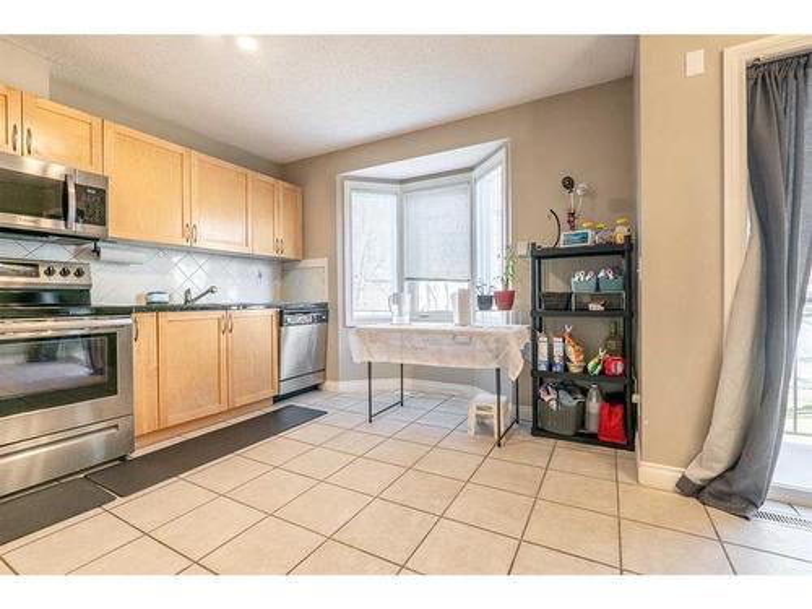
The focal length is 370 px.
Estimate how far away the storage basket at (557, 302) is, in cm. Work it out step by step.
Edge pixels: (540, 301), (571, 301)
Actual size ≈ 20.0 cm
Apparent size = 571 − 540 = 31 px
Distance from the camera = focal length × actual size ÷ apparent size = 370 × 20.0 ÷ 31 = 238.7 cm
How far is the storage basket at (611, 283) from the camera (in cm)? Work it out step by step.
Edge pixels: (597, 284), (623, 284)
Actual size ≈ 15.7 cm
Apparent size = 623 − 597 = 26 px
Distance from the camera = focal length × actual size ÷ apparent size = 370 × 15.7 ÷ 26 = 223.4 cm
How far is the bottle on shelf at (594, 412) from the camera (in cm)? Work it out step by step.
Edge pixels: (596, 384), (589, 434)
Actual size ≈ 32.2 cm
Apparent size = √((596 − 589)² + (434 − 384)²) = 50 px
Distance from the camera = focal length × actual size ÷ apparent size = 370 × 32.2 ÷ 50 = 238.3 cm
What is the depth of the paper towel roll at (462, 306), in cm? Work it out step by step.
Edge pixels: (462, 287), (463, 326)
Actual size ≈ 27.0 cm
Apparent size = √((463 − 462)² + (326 − 287)²) = 39 px
Distance from the camera = focal length × actual size ÷ apparent size = 370 × 27.0 ÷ 39 = 256.2 cm
